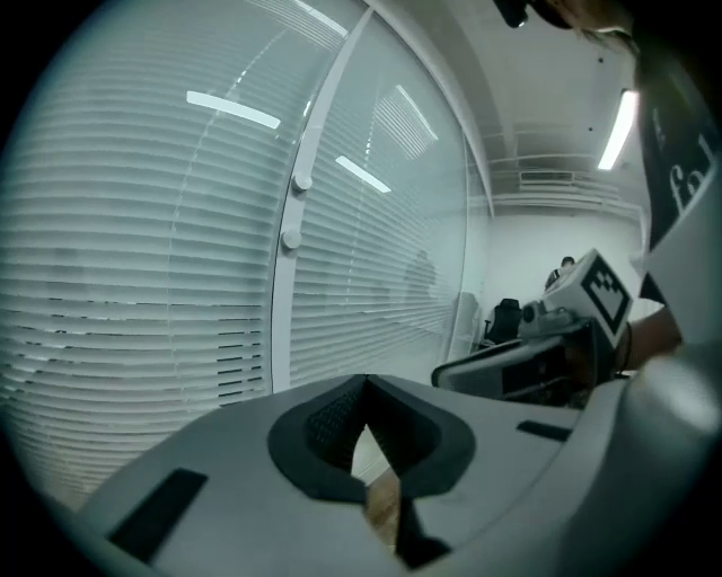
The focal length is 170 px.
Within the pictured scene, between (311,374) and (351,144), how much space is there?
54.6 centimetres

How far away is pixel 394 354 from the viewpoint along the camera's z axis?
0.583 m

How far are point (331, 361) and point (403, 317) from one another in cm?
31.0

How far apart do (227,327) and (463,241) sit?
4.252ft

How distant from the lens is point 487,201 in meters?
2.101

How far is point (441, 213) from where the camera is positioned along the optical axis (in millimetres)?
742

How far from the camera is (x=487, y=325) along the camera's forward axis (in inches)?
99.50

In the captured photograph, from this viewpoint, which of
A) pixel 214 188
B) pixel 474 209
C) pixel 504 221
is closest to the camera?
pixel 214 188

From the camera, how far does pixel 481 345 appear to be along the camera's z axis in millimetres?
2728

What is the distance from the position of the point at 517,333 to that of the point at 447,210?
9.650 feet

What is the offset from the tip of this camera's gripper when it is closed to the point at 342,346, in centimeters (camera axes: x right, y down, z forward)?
(-5.6, 8.9, 29.4)

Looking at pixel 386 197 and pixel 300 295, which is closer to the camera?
pixel 300 295

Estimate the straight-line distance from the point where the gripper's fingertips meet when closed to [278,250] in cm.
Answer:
23.5

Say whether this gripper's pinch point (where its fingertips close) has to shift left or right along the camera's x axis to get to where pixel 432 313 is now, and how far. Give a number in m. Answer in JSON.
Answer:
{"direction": "right", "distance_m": 0.337}

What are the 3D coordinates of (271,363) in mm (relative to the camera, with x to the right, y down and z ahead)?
(-165, 137, 274)

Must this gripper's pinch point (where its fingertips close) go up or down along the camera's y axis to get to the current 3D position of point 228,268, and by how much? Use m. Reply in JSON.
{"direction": "up", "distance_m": 0.085}

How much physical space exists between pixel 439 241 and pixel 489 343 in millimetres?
2892

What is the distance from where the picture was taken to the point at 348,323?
1.338 feet

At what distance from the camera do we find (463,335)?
4.742 ft

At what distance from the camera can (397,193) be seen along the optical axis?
0.483 metres

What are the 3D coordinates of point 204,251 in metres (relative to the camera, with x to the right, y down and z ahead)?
(-0.236, -0.056, 0.199)

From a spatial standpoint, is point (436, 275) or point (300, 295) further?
point (436, 275)

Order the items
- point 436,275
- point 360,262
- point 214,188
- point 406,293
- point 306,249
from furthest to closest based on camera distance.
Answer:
point 436,275 → point 406,293 → point 360,262 → point 306,249 → point 214,188

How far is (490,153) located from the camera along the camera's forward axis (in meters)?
2.101

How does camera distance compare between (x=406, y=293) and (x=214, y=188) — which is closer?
(x=214, y=188)

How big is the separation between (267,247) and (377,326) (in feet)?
1.163

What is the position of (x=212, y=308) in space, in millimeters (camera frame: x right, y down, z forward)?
(-235, 31, 217)
